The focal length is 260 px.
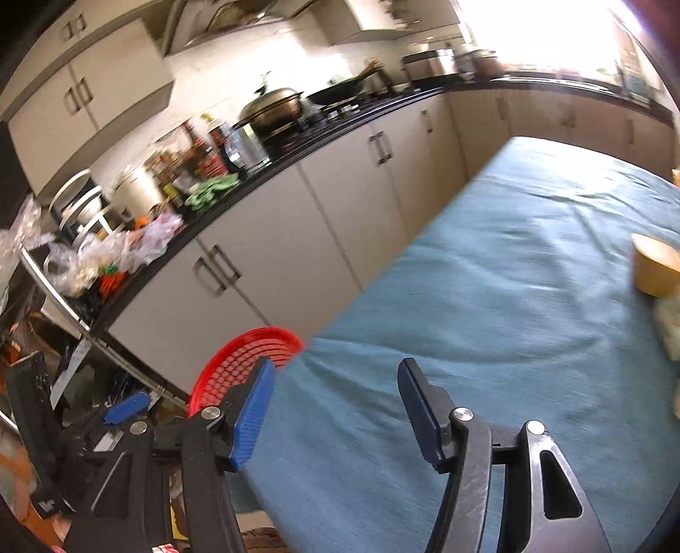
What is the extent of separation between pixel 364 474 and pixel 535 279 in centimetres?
20.2

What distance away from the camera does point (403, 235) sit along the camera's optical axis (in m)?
1.228

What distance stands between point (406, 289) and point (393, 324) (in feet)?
0.129

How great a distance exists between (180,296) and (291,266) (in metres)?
0.384

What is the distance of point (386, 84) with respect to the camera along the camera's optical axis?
128.8 cm

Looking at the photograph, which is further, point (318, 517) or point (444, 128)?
point (444, 128)

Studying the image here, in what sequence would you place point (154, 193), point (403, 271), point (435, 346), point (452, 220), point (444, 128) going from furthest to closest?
point (444, 128)
point (154, 193)
point (452, 220)
point (403, 271)
point (435, 346)

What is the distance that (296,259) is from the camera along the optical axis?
34.96 inches

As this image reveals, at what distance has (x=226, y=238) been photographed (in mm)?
705

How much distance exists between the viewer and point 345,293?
1.093 metres

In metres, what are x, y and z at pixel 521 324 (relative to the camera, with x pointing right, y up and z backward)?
(0.139, -0.023, -0.157)

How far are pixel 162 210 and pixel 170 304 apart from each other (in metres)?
0.272

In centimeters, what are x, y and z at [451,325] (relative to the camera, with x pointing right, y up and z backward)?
(9.0, -2.4, -18.4)

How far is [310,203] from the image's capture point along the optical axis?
849mm

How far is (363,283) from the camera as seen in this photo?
1.151 meters

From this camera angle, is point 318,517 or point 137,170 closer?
point 318,517

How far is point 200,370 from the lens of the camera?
30.40 inches
